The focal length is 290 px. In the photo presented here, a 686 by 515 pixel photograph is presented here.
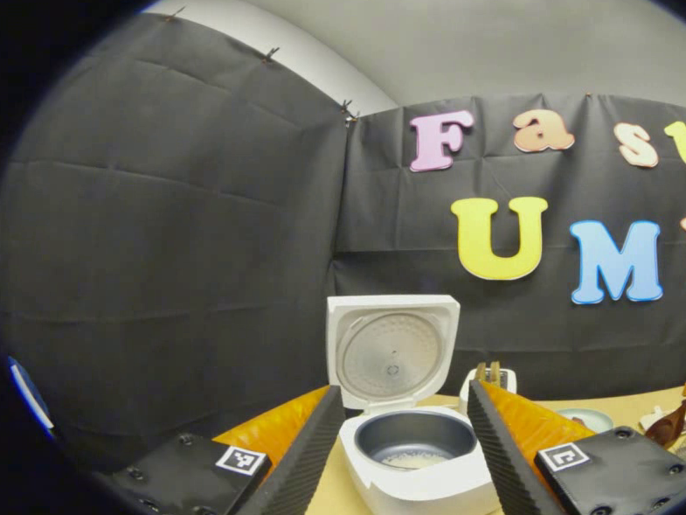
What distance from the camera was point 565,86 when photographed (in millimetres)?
1558

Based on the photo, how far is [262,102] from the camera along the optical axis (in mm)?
922

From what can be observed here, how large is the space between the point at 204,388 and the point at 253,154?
0.88m

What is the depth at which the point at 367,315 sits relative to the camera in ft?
1.47

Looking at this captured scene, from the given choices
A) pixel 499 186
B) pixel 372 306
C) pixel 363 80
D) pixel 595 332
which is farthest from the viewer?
pixel 363 80

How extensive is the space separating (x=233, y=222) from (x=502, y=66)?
280.9 centimetres

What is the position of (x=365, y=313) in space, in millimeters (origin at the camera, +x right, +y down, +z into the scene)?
(35, 104, 447)

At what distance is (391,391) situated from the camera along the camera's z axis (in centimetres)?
49.2

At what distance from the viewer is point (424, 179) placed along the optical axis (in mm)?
1049

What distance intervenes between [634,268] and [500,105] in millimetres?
917

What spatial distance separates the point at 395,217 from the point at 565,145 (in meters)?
0.76

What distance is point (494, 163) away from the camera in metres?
0.88

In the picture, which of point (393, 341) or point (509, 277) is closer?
point (393, 341)

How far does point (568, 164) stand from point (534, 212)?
260mm

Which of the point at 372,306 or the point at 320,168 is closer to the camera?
the point at 372,306

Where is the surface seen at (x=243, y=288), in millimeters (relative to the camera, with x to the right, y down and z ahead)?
(-328, 108, 863)

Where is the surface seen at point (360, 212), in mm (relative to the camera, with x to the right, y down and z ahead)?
(72, -224, 1198)

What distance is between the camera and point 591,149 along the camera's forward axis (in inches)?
24.67

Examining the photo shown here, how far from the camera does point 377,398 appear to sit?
48.4cm

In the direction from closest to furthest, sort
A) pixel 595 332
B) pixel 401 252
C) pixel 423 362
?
pixel 423 362 → pixel 595 332 → pixel 401 252

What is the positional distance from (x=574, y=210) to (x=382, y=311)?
77.5 centimetres

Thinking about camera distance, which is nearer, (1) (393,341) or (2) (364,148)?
(1) (393,341)

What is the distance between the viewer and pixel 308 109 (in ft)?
3.74
